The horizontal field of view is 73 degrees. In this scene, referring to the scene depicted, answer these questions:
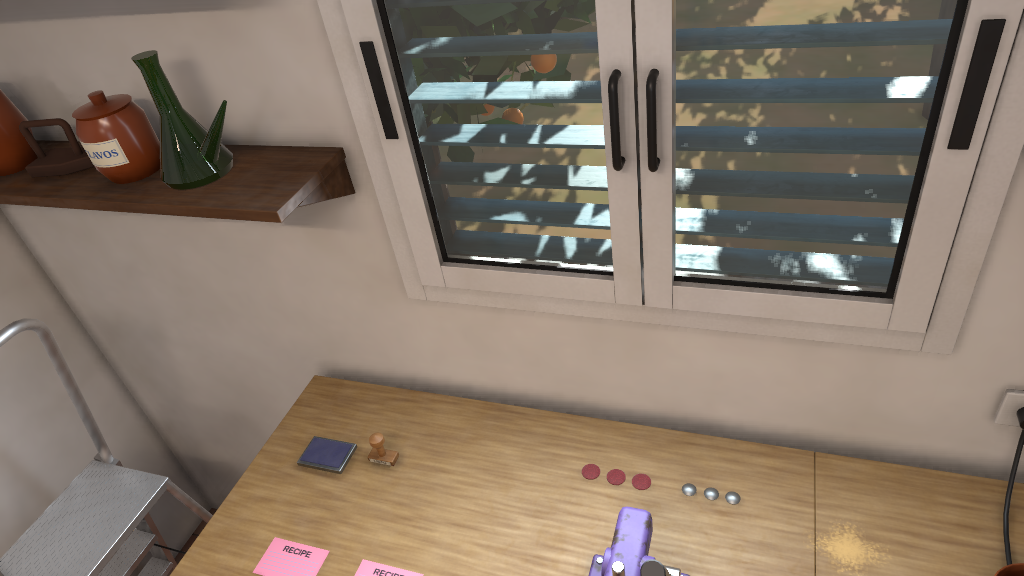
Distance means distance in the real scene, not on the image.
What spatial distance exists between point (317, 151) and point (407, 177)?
0.179 meters

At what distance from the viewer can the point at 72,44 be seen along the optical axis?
132.1cm

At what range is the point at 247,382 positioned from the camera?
1.904 metres

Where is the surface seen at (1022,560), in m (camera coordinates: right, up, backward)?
(0.830, -0.443, -1.122)

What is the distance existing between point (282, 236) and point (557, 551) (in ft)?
2.798

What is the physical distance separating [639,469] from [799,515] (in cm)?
29.6

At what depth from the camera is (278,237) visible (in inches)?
58.46

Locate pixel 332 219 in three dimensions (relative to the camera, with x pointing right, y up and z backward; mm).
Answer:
(-364, 139, -1399)

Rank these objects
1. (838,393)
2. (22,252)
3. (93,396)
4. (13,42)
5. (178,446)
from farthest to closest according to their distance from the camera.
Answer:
(178,446), (93,396), (22,252), (13,42), (838,393)

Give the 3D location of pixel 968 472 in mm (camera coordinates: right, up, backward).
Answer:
(854, -345, -1291)

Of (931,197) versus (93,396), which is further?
(93,396)

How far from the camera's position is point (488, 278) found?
1337 millimetres

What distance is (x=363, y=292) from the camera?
1.511 metres

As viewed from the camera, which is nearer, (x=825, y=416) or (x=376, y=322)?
(x=825, y=416)

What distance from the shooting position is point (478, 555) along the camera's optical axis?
4.163 feet

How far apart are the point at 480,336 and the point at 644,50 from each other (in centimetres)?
72.2

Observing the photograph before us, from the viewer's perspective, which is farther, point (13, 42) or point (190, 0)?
point (13, 42)

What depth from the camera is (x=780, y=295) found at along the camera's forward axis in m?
1.151

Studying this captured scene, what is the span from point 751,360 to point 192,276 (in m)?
1.291

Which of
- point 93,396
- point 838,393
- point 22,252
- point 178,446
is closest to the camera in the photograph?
point 838,393

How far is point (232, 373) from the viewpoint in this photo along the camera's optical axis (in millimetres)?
1899

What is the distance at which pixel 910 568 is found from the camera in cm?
113.8

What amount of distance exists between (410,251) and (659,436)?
63.3 centimetres
